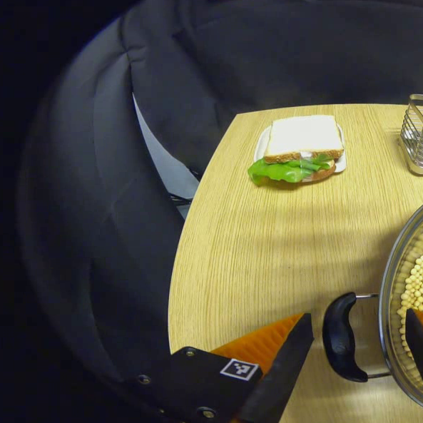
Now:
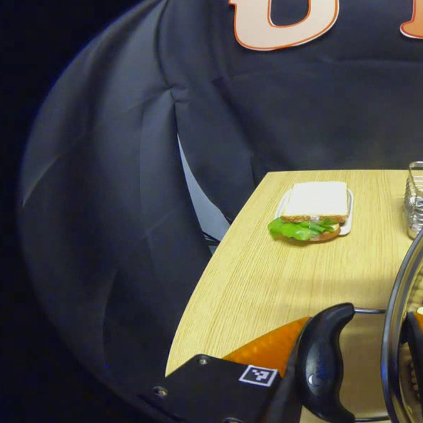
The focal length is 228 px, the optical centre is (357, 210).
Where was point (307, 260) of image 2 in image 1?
[301, 207]
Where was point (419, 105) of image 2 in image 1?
[407, 44]
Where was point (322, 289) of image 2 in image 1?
[326, 240]
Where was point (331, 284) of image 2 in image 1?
[336, 235]
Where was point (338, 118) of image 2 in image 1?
[316, 54]
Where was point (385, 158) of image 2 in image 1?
[370, 93]
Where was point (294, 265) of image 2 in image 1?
[288, 215]
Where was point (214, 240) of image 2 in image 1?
[182, 199]
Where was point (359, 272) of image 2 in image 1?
[366, 216]
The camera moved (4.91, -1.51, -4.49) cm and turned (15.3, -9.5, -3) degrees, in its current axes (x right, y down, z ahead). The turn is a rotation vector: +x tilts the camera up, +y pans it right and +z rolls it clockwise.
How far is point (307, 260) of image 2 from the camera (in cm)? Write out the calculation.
Match in image 1: (301, 207)
Lens distortion: too large to triangulate
Depth ~ 32.2 cm
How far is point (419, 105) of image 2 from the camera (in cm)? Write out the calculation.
Match in image 1: (407, 44)
Lens distortion: too large to triangulate
Depth ~ 49.2 cm
